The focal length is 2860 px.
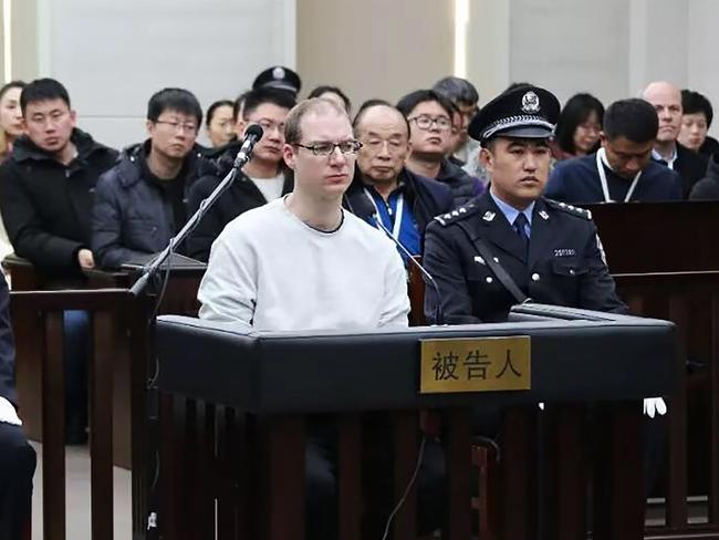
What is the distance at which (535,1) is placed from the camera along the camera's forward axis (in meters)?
21.0

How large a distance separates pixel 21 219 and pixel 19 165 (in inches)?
12.9

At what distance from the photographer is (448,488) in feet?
23.4

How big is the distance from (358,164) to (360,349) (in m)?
5.39

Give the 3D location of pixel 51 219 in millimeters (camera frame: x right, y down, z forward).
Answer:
(-1580, -258, 14653)

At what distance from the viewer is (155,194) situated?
1407 centimetres

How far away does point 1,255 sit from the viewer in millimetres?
15970

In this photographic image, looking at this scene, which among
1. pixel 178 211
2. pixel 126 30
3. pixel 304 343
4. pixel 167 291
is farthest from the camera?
pixel 126 30

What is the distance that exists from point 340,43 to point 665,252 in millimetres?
9663

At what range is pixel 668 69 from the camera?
831 inches

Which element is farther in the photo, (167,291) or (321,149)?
(167,291)

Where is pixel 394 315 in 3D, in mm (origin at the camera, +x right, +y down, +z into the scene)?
(108, 143, 8890)

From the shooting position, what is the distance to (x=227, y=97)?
19659 millimetres

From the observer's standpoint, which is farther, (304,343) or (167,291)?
(167,291)

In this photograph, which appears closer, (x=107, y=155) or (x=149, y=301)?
(x=149, y=301)

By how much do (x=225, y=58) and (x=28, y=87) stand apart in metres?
5.13

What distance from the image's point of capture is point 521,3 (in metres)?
21.0

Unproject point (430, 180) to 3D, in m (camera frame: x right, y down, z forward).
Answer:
(0.31, -0.39, 12.47)

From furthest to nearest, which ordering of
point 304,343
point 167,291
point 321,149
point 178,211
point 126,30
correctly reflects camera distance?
point 126,30 > point 178,211 > point 167,291 > point 321,149 > point 304,343

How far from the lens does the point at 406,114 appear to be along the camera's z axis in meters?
13.9

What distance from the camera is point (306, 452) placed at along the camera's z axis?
7.40 meters

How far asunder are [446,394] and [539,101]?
10.8 ft

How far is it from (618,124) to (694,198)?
1151mm
